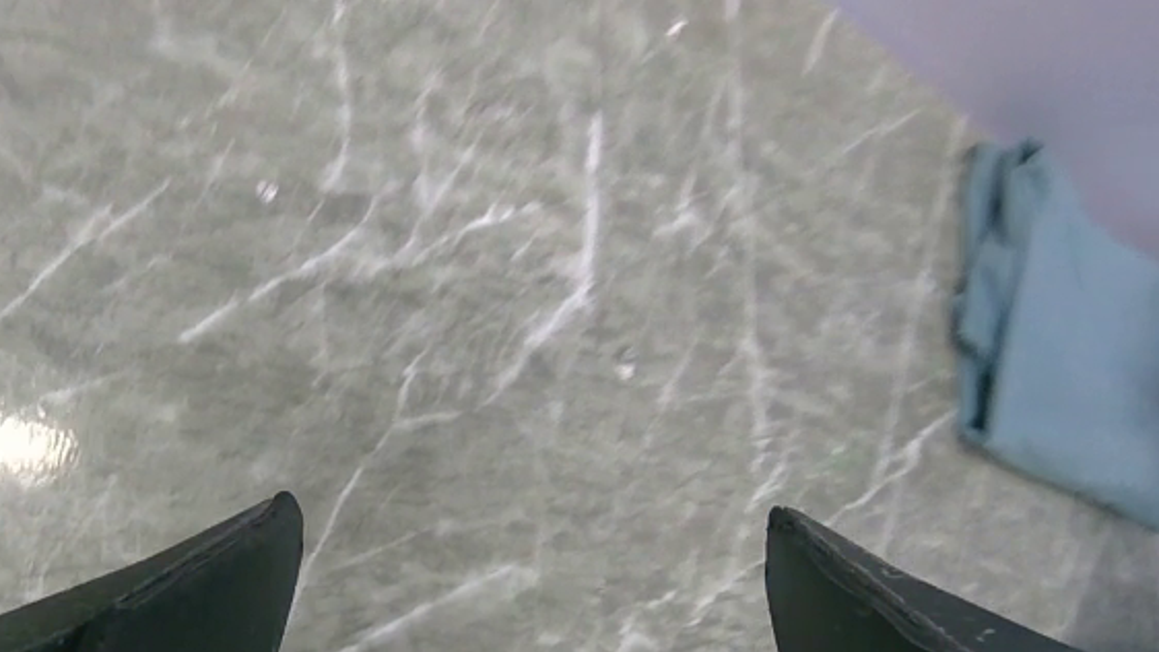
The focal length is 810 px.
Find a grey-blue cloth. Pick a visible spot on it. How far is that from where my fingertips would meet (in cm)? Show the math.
Where the fingertips would meet: pixel (529, 522), depth ≈ 14.9 cm
Grey-blue cloth: pixel (1063, 312), depth ≈ 60.0 cm
Forward = object depth − fingertip depth = 60.0 − 14.9 = 45.1 cm
Right of the fingertips ≈ 38.2 cm
Down from the fingertips ≈ -10.3 cm
Distance = √(forward² + right² + down²) = √(45.1² + 38.2² + (-10.3)²) = 60.0 cm
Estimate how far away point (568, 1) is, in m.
0.396
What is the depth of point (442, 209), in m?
0.343
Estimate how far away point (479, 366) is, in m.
0.344
